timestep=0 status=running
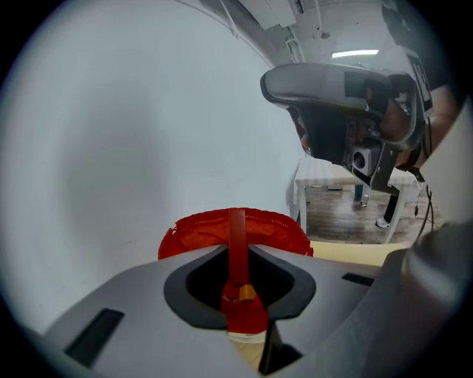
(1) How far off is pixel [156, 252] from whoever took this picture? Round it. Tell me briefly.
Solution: Estimated at 0.21m.
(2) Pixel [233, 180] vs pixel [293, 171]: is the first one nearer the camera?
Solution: Yep.
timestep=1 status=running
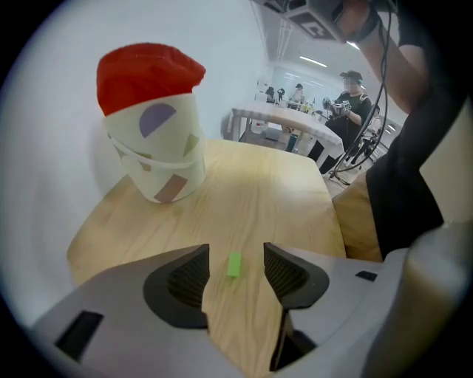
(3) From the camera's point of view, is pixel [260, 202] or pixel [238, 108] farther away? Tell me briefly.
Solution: Pixel [238, 108], by depth.
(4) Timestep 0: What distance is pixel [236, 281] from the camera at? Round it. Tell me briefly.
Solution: 0.09m, roughly.
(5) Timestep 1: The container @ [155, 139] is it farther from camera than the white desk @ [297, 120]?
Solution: Nope.
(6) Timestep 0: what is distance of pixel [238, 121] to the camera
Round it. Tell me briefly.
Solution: Roughly 0.46m.
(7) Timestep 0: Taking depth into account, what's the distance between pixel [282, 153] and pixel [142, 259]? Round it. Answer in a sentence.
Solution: That's roughly 1.09m.
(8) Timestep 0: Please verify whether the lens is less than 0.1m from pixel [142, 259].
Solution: Nope.
